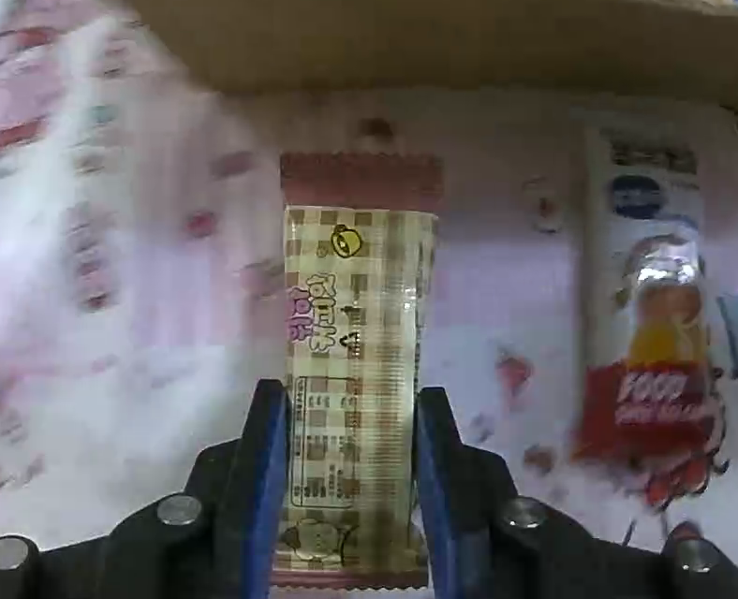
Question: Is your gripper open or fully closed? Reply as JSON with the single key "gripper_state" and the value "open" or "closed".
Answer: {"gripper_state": "open"}

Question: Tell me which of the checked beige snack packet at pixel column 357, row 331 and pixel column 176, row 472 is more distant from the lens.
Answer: pixel column 176, row 472

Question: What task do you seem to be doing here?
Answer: Picking up a snack packet

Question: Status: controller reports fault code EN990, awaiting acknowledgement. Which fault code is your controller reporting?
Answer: EN990

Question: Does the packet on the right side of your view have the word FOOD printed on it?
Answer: Yes, the word FOOD is printed on its red lower part.

